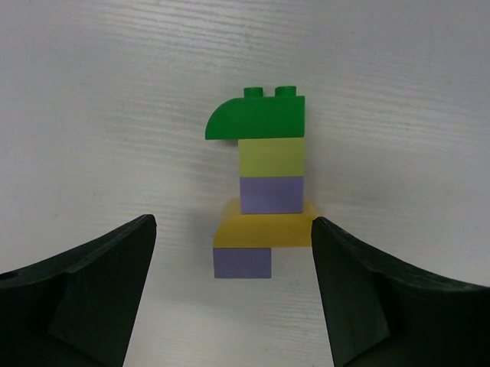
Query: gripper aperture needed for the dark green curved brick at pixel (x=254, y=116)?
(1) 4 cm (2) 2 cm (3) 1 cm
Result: 2
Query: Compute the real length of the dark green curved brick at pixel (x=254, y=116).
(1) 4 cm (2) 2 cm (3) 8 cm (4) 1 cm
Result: 1
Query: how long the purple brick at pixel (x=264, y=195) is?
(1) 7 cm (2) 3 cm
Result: 2
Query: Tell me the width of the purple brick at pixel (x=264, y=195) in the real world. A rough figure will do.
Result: 2 cm
